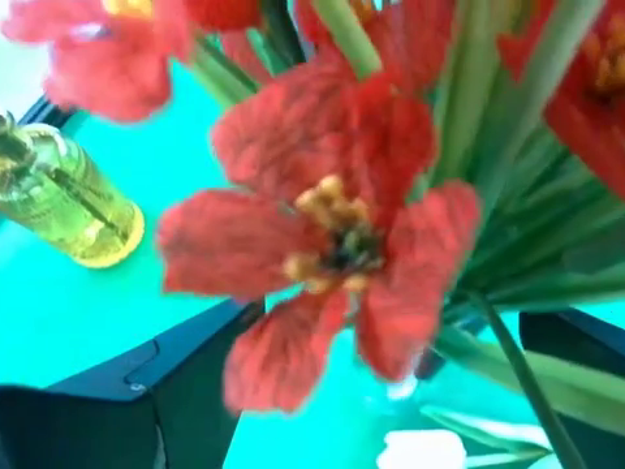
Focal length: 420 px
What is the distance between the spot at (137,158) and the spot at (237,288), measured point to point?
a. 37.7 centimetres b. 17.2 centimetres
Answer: a
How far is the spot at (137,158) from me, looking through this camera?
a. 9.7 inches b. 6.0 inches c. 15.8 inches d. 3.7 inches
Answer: c
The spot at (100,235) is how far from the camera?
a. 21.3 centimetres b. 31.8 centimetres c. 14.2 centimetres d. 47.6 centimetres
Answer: b
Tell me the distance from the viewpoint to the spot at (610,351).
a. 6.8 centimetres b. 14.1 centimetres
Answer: a
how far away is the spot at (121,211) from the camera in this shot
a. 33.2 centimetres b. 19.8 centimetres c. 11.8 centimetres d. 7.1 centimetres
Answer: a
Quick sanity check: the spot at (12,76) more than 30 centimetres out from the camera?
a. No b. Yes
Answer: b
